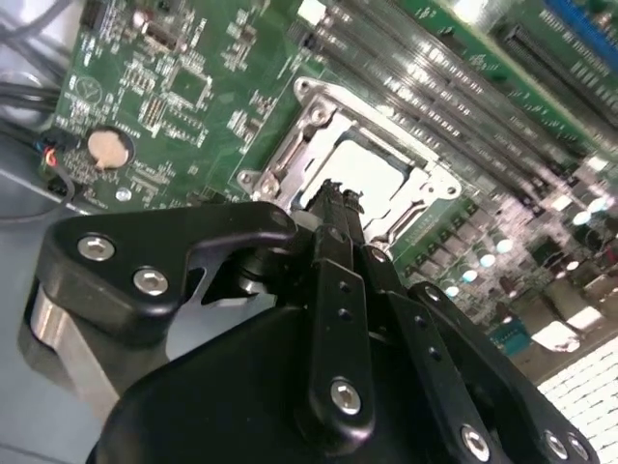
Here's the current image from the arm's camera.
The distance between the lens and the spot at pixel x=293, y=136 is 18.5 centimetres.
Going straight from the spot at pixel x=185, y=188 to the spot at pixel x=367, y=238 covers 10.3 centimetres.
Between the spot at pixel x=540, y=420 and the spot at pixel x=185, y=188, the object deeper in the scene is the spot at pixel x=185, y=188.
Given the spot at pixel x=211, y=152 and the spot at pixel x=304, y=227, the farther one from the lens is the spot at pixel x=211, y=152.
In the depth comparison of the spot at pixel x=367, y=238 and the spot at pixel x=466, y=362, the closer one is the spot at pixel x=466, y=362.
The estimated distance from the spot at pixel x=304, y=227 to the spot at pixel x=466, y=362 is 6.1 centimetres.
